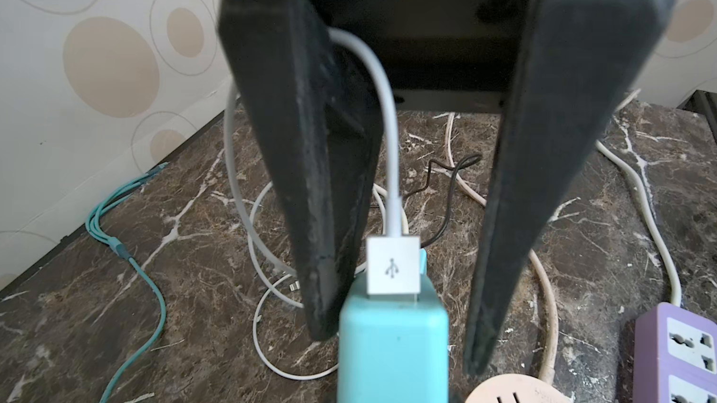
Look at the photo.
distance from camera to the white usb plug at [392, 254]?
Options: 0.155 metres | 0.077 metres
0.077 metres
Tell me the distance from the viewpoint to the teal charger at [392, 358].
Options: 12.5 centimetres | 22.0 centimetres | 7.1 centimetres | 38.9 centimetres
7.1 centimetres
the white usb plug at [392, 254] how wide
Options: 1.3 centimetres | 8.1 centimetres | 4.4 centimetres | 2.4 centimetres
1.3 centimetres
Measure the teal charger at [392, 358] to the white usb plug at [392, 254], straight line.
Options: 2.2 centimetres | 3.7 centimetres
2.2 centimetres
